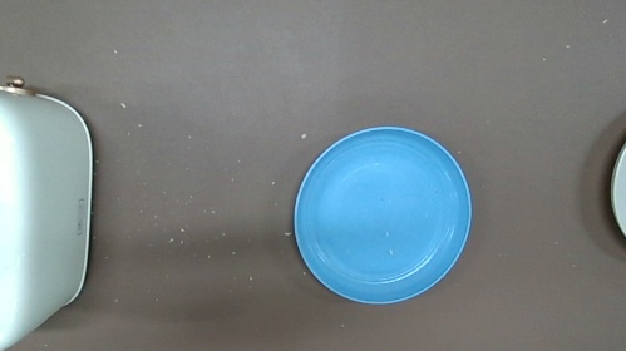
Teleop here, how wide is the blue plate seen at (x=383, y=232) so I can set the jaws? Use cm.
Close to 20.1 cm.

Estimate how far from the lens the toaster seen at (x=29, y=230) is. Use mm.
The camera is 396 mm from the toaster seen at (x=29, y=230).

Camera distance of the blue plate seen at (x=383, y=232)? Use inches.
Roughly 22.0 in.

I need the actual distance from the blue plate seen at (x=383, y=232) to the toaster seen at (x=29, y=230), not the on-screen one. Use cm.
It comes to 36.2 cm.

